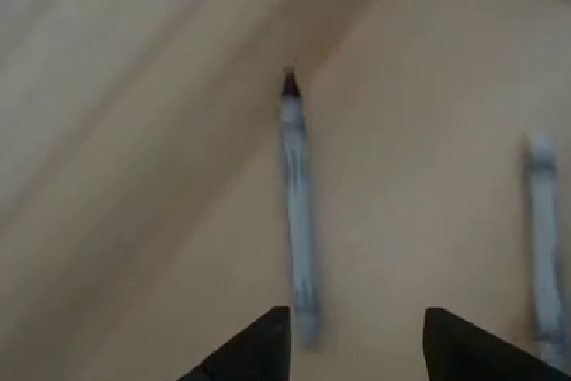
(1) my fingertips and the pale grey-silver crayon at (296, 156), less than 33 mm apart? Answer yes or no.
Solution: No
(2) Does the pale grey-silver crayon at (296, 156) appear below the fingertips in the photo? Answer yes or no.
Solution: No
